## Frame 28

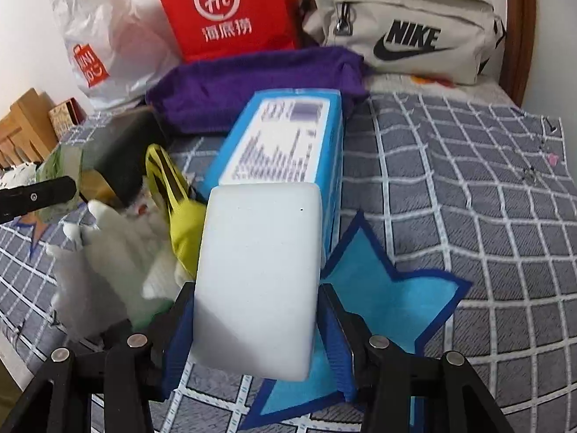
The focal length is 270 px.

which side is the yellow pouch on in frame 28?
left
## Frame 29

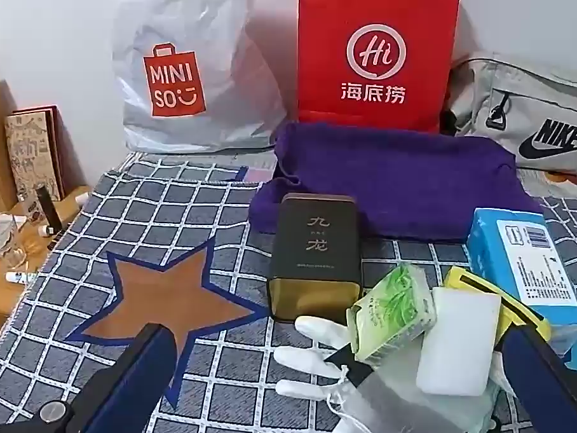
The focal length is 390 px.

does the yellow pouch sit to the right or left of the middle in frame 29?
right
